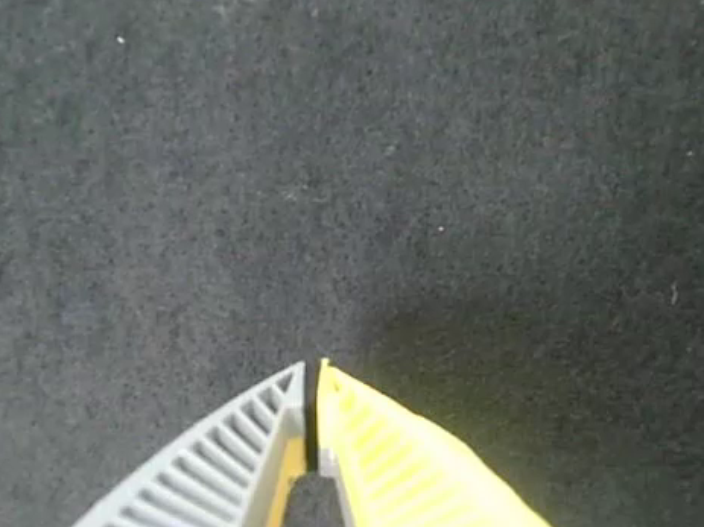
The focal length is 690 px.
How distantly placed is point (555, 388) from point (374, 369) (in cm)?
3.5

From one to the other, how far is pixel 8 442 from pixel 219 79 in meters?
0.087

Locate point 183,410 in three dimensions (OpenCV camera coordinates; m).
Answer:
(-0.034, 0.030, 0.141)

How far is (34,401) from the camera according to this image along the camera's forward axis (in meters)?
0.144

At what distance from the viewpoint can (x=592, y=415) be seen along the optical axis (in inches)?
5.30

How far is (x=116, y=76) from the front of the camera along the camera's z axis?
0.137 meters

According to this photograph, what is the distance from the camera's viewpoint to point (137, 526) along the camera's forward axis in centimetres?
8.6

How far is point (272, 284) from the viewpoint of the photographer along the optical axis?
0.451 feet

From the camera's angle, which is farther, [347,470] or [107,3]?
[107,3]

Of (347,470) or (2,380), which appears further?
(2,380)

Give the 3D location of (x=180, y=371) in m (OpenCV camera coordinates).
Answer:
(-0.035, 0.022, 0.140)

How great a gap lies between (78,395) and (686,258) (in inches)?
4.85

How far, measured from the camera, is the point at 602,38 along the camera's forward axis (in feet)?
0.426

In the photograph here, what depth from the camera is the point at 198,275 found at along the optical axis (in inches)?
5.46

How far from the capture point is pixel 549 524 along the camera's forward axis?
0.137 meters

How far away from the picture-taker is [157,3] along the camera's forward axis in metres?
0.136

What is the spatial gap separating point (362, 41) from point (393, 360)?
6.2 centimetres

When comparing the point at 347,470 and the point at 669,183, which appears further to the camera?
the point at 669,183

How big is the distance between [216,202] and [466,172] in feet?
0.161

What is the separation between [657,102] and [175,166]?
93 mm

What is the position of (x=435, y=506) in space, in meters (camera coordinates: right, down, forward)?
(0.011, 0.032, 0.089)
